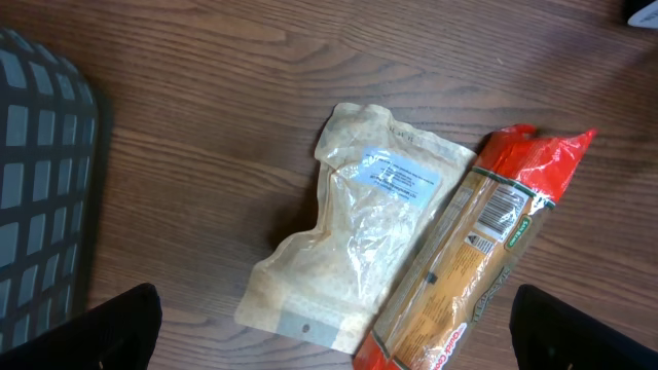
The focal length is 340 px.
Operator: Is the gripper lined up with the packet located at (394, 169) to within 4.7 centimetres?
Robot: no
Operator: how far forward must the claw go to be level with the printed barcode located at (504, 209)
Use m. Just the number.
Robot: 0.164
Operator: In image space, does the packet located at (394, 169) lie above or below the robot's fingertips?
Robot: above
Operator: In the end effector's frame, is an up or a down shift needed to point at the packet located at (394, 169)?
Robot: down
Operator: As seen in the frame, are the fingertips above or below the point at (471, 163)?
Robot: below
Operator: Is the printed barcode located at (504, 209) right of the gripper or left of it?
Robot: right
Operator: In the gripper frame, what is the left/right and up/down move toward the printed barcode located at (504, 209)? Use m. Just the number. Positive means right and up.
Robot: 0.141, -0.063
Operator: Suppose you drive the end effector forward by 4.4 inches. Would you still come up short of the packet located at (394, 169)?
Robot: yes
